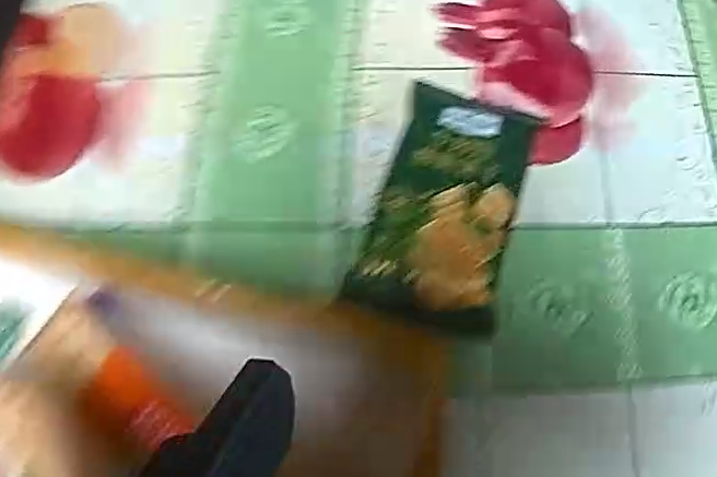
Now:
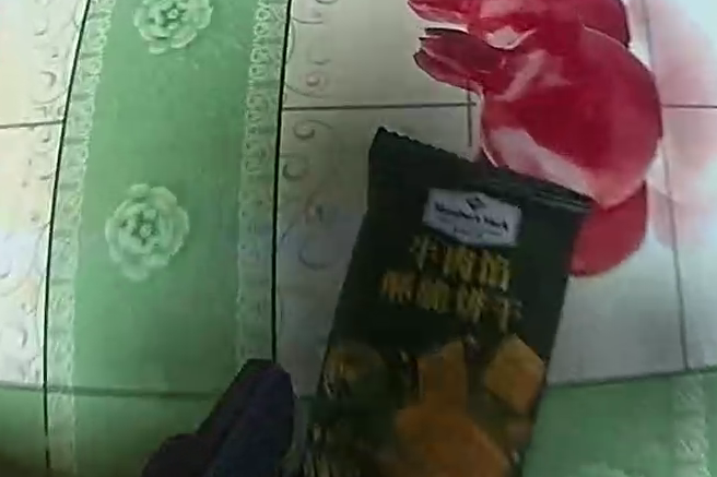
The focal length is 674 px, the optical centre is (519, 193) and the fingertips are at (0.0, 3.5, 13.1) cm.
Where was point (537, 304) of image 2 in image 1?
[509, 171]
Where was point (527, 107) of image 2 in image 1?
[508, 71]
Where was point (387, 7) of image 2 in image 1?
[423, 15]
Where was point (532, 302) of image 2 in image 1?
[506, 169]
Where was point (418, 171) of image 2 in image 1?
[438, 101]
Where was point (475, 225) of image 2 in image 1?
[471, 125]
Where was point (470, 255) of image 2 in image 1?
[467, 142]
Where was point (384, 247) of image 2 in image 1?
[415, 138]
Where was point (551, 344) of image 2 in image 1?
[518, 199]
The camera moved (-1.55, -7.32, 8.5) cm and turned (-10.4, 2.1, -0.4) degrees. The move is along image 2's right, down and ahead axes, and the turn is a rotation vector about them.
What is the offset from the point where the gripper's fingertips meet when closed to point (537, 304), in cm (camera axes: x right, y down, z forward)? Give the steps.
Match in image 1: (509, 171)
Lens distortion: small
With the camera's turn undone = (509, 171) rotated by (10.4, -2.1, 0.4) degrees = (484, 46)
Shift in y = 46 - 304 = -258 px
Pixels from centre = 46 - 193 = -147 px
Depth = (focal length · move down - pixels from centre · move ahead) / shift = (674 · (-7.32) - (-147) · 8.5) / (-258) = (-4933.68 - (-1249.5)) / (-258) = -3684.18 / (-258) = 14.3 cm
Right of the camera = (x - centre x) · depth / focal length = (537 - 519) · 14.3 / 674 = 0.4 cm
Down from the camera = (y - centre y) · depth / focal length = (304 - 193) · 14.3 / 674 = 2.4 cm
Offset = (right, down, depth) - fingertips = (0.4, 2.4, 14.3) - (0.0, 3.5, 13.1) = (0.4, -1.1, 1.2) cm
Is that point where the fingertips would close? maybe
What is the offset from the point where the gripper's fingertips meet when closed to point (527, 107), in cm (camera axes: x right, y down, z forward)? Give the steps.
Match in image 1: (508, 71)
Lens distortion: small
With the camera's turn undone = (508, 71) rotated by (10.4, -2.1, 0.4) degrees = (483, -62)
Shift in y = -62 - 107 = -169 px
Pixels from centre = -62 - 193 = -255 px
Depth = (focal length · move down - pixels from centre · move ahead) / shift = (674 · (-7.32) - (-255) · 8.5) / (-169) = (-4933.68 - (-2167.5)) / (-169) = -2766.18 / (-169) = 16.4 cm
Right of the camera = (x - centre x) · depth / focal length = (527 - 519) · 16.4 / 674 = 0.2 cm
Down from the camera = (y - centre y) · depth / focal length = (107 - 193) · 16.4 / 674 = -2.1 cm
Offset = (right, down, depth) - fingertips = (0.2, -2.1, 16.4) - (0.0, 3.5, 13.1) = (0.2, -5.6, 3.3) cm
Is that point where the fingertips would close? no
